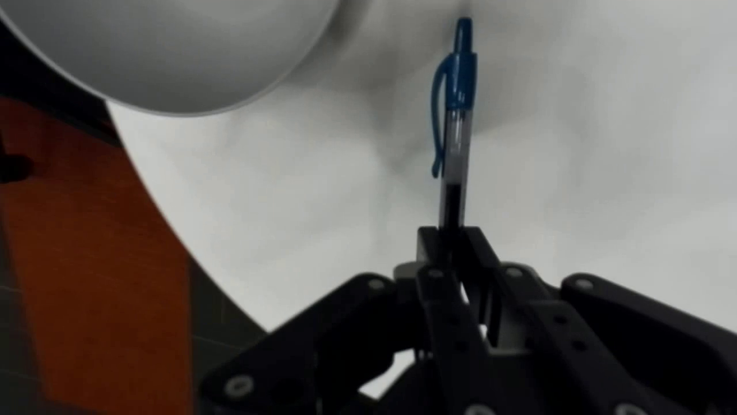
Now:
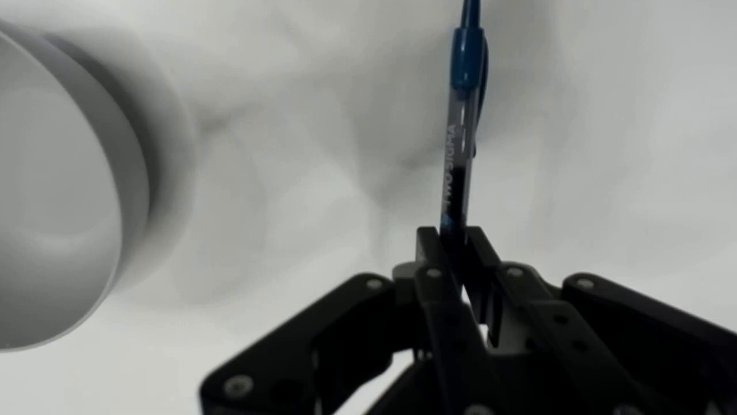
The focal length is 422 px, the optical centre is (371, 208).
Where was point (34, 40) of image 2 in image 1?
out of view
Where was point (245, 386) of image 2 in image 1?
on the gripper
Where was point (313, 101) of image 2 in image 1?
out of view
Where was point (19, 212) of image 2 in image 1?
out of view
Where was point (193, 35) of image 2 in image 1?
out of view
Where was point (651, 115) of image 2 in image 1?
out of view
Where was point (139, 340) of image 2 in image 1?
[353, 144]
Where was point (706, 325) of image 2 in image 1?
on the gripper
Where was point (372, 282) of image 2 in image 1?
on the gripper
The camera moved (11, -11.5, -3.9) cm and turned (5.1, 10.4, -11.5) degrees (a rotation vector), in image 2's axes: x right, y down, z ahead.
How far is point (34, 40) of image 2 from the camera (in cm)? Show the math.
Match in image 1: out of view, so can't triangulate
Depth by eye ≈ 18.3 cm
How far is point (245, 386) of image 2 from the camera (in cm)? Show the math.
Match in image 1: it moves with the camera, so can't triangulate
Depth by eye ≈ 8.4 cm
